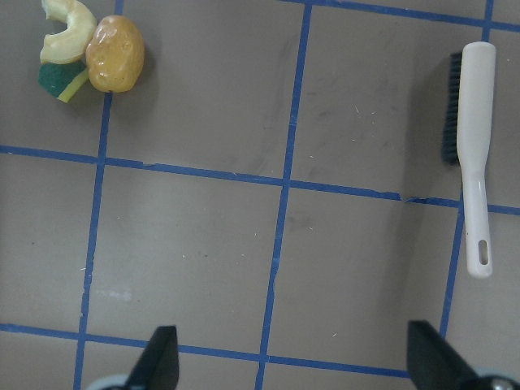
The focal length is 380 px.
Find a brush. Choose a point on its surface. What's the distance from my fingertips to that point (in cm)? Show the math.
Where the fingertips would meet: pixel (289, 332), depth: about 16.0 cm
Brush: pixel (466, 136), depth: about 44.2 cm
Ahead = object depth - fingertip depth = 44.2 - 16.0 = 28.2 cm
Right of the fingertips: about 22.9 cm
Down from the fingertips: about -12.8 cm
Straight-line distance = sqrt(ahead^2 + right^2 + down^2) = sqrt(28.2^2 + 22.9^2 + (-12.8)^2) = 38.5 cm
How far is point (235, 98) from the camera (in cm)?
49.0
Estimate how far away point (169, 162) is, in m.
0.494
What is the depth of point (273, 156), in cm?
49.4
